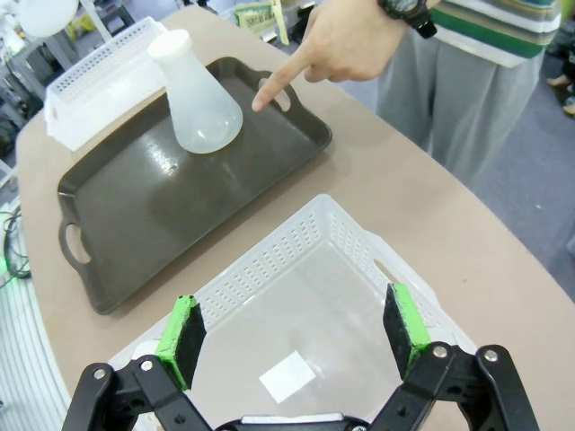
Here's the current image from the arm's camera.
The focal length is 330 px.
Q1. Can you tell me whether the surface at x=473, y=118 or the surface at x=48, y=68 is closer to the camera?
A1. The surface at x=473, y=118

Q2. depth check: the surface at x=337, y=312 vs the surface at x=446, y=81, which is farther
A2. The surface at x=446, y=81

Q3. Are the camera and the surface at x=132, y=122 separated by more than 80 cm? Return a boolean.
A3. False

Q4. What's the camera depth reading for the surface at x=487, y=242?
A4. Approximately 34.3 cm

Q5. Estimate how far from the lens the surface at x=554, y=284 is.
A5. Approximately 30.1 cm

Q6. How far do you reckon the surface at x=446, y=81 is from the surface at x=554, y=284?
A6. Approximately 43.0 cm

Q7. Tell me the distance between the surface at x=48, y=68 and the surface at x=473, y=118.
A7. Approximately 304.1 cm

